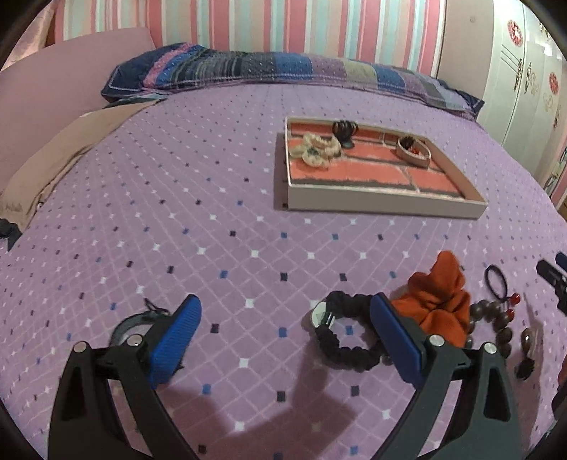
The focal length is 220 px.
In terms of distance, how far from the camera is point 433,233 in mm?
239

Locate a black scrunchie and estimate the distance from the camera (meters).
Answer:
[346,336], 0.156 meters

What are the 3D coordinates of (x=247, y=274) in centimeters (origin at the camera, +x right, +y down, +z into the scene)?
(-3.2, 4.0, 19.4)

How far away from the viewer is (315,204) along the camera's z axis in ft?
0.83

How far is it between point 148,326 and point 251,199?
18.7 cm

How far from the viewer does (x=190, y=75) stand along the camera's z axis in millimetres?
797

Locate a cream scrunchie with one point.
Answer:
(318, 149)

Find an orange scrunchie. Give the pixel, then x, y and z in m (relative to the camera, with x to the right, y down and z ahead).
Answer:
(439, 301), at (0.127, 0.058, 0.139)

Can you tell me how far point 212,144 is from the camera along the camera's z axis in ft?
1.27

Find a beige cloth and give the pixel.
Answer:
[66,151]

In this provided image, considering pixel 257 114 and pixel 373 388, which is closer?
pixel 373 388

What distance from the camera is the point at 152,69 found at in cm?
79.4

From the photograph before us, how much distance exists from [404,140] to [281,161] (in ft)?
0.85

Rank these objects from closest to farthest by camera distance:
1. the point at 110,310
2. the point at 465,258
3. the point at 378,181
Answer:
the point at 110,310
the point at 465,258
the point at 378,181

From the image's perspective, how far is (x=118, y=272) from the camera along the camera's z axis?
0.599 ft

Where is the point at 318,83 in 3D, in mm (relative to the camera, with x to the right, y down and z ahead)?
(159, -669, 831)

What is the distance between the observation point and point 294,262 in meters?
0.21

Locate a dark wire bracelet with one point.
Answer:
(131, 324)

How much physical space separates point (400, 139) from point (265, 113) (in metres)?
0.34

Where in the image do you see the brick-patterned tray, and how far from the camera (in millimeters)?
(377, 205), 250 millimeters

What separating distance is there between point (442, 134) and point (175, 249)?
80.6 centimetres

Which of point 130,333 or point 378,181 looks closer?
point 130,333

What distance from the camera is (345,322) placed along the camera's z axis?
6.48 inches
